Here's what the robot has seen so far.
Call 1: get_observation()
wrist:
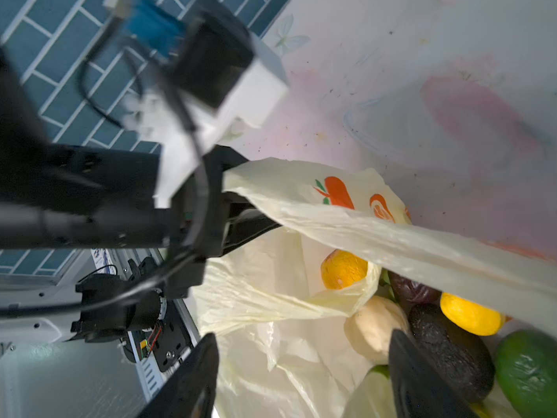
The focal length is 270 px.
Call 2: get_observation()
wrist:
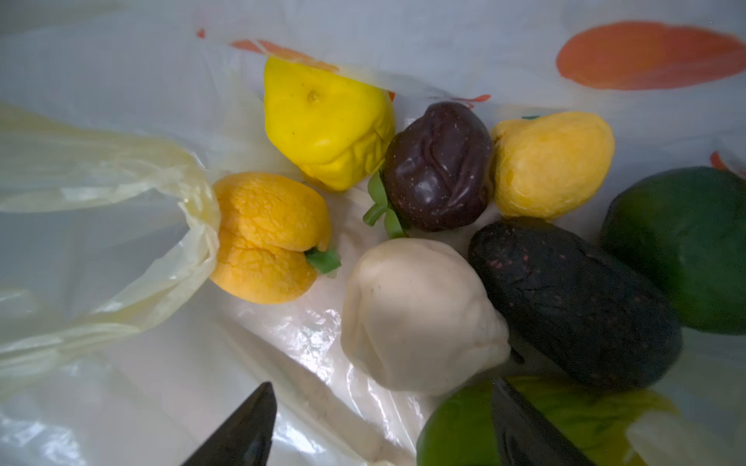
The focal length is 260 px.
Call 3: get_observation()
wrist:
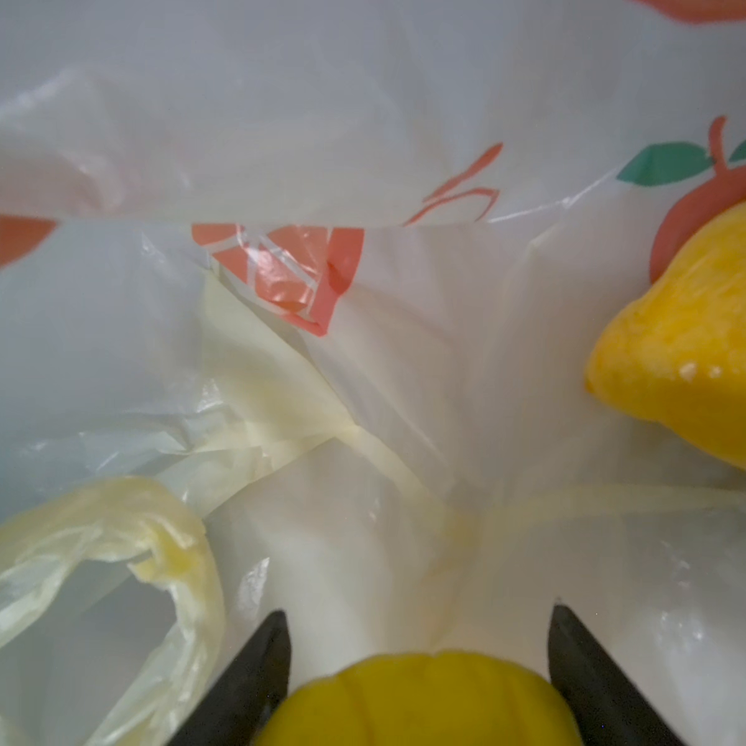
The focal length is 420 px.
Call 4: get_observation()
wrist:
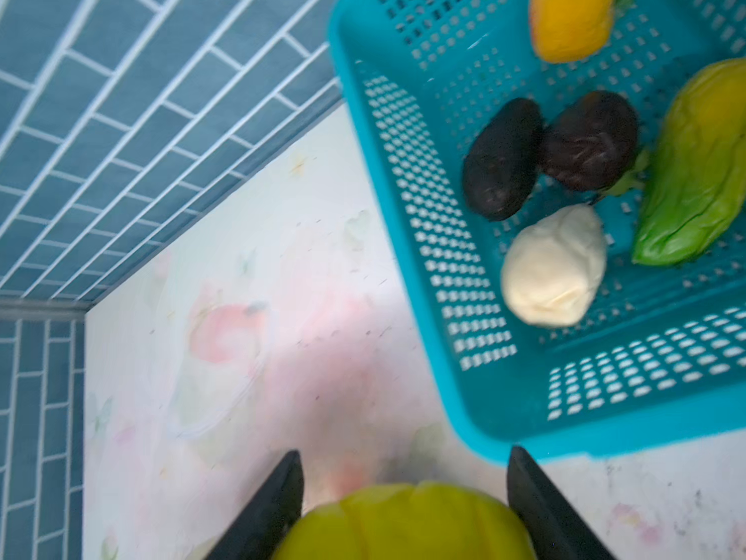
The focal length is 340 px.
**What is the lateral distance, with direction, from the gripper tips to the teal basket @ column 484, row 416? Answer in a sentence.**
That's 50 mm right.

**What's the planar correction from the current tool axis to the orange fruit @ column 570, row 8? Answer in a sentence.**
The offset is 123 mm right and 134 mm up.

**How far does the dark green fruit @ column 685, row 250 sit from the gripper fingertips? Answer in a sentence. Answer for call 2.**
The gap is 132 mm.

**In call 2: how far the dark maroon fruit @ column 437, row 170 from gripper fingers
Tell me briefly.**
90 mm, roughly.

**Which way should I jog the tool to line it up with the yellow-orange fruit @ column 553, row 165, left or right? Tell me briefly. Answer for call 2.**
right

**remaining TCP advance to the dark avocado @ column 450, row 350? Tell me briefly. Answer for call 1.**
About 103 mm.

